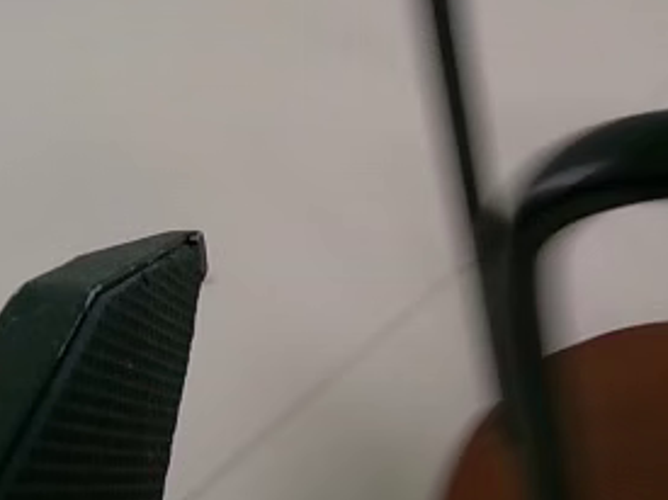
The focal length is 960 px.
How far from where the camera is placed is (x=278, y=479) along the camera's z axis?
0.672 feet

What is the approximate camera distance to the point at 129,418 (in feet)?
0.273

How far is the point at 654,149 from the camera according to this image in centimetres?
6.7

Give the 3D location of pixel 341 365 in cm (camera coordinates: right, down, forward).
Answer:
(0.2, 2.7, 23.0)

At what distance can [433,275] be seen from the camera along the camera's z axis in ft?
0.807

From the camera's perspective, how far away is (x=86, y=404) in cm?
7.4

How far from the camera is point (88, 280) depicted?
0.081 m

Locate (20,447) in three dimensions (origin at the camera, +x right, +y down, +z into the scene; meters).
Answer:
(-0.020, 0.013, 0.065)

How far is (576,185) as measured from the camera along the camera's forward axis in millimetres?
73

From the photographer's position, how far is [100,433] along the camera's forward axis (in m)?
0.077

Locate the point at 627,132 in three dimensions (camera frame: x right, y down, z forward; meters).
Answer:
(0.022, -0.009, 0.070)

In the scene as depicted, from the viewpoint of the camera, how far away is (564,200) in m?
0.074
